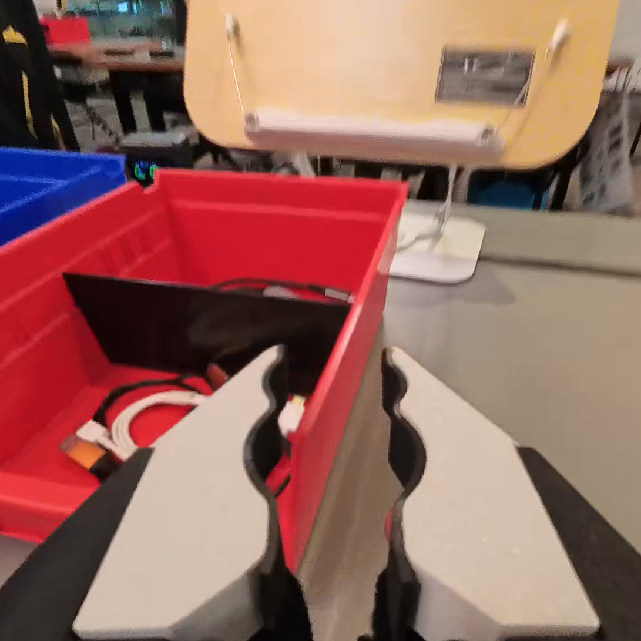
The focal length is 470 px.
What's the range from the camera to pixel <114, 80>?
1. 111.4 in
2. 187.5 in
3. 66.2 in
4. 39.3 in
1

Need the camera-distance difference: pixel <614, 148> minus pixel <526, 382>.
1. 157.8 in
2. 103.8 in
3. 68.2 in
3

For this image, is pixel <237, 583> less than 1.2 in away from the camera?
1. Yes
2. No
2

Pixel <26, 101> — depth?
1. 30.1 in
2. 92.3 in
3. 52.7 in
3

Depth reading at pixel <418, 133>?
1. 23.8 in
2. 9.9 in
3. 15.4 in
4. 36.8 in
3

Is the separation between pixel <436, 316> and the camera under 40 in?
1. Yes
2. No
1

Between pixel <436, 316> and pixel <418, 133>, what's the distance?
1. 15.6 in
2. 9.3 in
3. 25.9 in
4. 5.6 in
4

